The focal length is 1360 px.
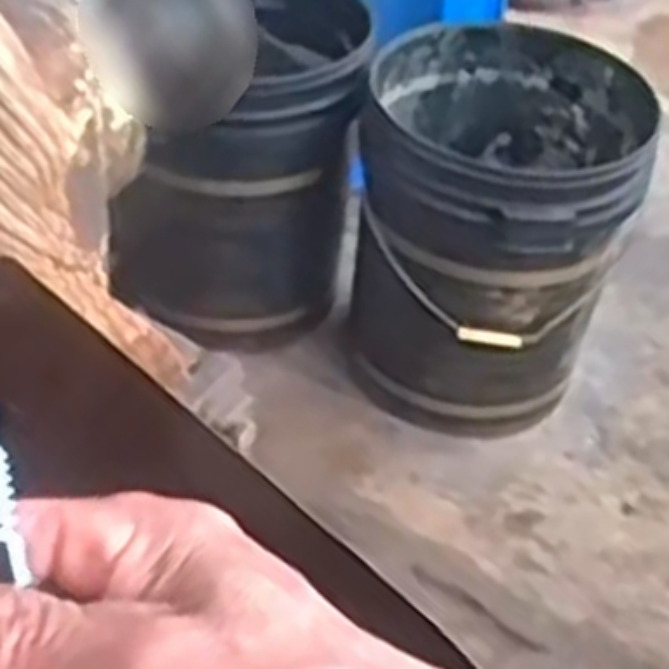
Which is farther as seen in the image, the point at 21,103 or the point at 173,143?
the point at 173,143

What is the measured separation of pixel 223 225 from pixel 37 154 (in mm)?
1292

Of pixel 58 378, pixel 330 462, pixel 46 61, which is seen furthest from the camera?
pixel 330 462

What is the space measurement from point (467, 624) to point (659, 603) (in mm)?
255

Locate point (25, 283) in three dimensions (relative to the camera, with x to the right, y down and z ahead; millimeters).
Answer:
(-120, -20, 525)

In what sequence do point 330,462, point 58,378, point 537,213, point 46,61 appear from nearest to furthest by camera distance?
1. point 58,378
2. point 46,61
3. point 537,213
4. point 330,462

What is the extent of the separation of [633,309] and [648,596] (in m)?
0.59

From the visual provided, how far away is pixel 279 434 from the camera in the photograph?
178.2 centimetres

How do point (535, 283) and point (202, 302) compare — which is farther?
point (202, 302)

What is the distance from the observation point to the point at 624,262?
7.387 feet

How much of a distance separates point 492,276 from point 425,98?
0.38 m

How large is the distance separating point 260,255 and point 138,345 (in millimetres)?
1250

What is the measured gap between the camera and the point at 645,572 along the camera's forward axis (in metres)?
1.73

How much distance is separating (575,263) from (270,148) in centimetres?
41.3

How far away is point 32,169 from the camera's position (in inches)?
22.20

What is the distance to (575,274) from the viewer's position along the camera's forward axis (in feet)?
5.59

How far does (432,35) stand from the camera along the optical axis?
6.223 ft

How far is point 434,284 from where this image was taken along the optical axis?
175.3 centimetres

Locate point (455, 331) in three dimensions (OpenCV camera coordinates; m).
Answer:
(0.154, -0.003, 1.765)

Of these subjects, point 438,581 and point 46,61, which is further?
point 438,581

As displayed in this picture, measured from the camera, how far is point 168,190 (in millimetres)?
1798

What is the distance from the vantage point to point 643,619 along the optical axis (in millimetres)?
1657

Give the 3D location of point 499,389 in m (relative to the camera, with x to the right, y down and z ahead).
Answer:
(0.215, 0.073, 1.804)
